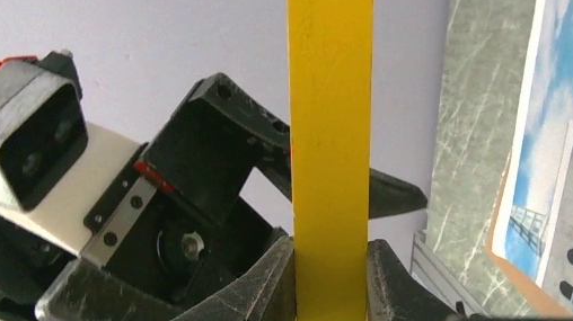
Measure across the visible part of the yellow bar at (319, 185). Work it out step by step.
Physical size ≈ 1.9 cm
Opposite edges: (293, 185), (368, 185)
Size in the image = 368 − 293 = 75 px
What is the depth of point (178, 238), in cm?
22.9
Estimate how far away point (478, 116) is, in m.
0.621
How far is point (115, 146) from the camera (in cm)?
21.7
